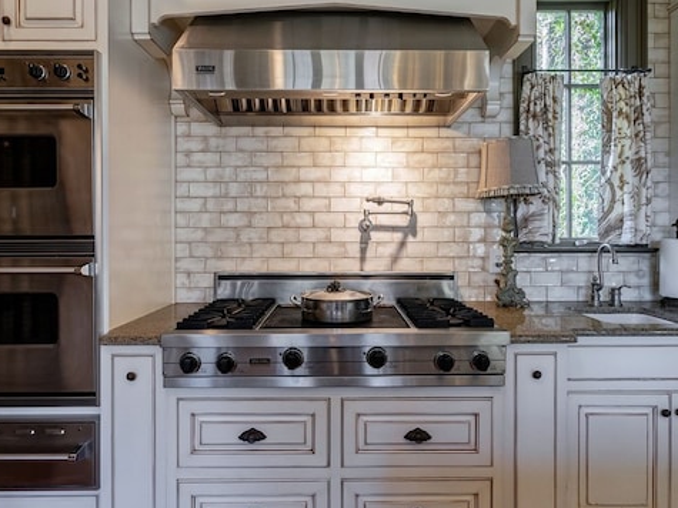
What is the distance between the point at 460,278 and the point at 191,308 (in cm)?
130

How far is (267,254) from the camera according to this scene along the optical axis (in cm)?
259

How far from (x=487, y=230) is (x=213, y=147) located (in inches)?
55.6

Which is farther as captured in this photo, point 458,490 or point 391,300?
point 391,300

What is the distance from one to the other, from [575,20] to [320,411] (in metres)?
2.35

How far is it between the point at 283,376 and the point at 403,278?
93 cm

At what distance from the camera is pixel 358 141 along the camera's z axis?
2.55m

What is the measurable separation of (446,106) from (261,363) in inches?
56.5

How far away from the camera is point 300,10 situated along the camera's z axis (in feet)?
6.92

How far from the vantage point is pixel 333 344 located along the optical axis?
1837 millimetres

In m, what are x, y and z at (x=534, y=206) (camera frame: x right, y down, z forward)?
(0.97, -0.24, 2.58)

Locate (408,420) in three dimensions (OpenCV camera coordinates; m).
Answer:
(0.25, 0.58, 1.87)

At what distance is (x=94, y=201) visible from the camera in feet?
6.08

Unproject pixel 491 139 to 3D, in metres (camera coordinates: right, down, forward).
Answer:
(0.76, -0.57, 2.56)

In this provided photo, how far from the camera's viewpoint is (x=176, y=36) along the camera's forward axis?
226cm

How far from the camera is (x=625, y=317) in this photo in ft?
8.12

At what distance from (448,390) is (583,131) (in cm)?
164

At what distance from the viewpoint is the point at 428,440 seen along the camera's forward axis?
73.6 inches

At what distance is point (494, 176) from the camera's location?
2355 mm

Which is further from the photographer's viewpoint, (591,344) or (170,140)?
(170,140)

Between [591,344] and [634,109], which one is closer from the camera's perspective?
[591,344]
